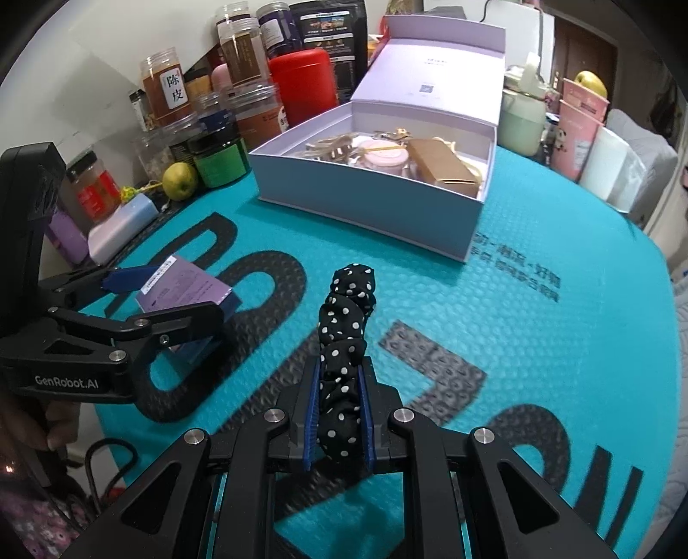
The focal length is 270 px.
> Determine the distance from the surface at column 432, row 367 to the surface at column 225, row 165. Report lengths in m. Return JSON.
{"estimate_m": 0.317}
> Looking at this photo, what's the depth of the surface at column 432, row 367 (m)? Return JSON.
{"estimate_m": 0.148}
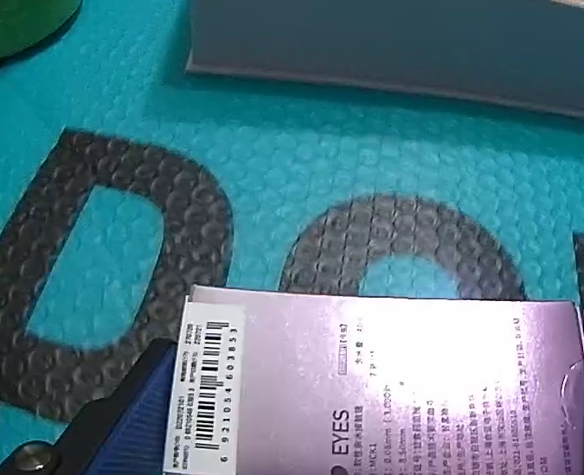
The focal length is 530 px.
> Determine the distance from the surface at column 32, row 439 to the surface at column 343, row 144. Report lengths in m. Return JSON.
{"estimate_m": 0.145}
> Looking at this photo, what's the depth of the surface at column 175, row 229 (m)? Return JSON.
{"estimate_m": 0.169}
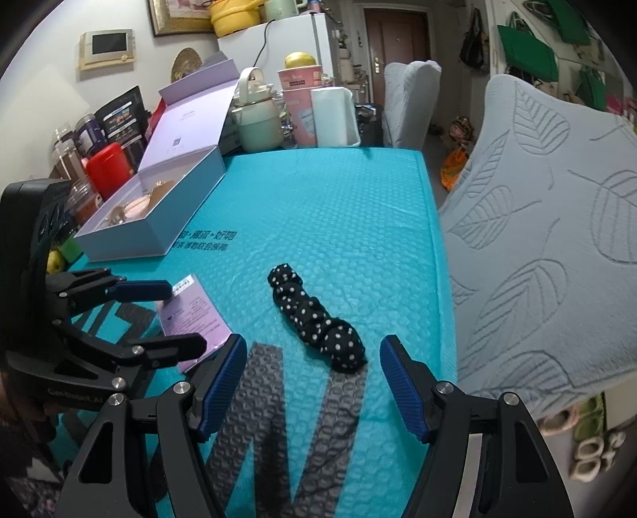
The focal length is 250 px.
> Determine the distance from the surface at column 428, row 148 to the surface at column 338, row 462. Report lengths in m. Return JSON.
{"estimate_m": 2.740}
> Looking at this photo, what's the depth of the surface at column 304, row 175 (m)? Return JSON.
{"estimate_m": 0.341}
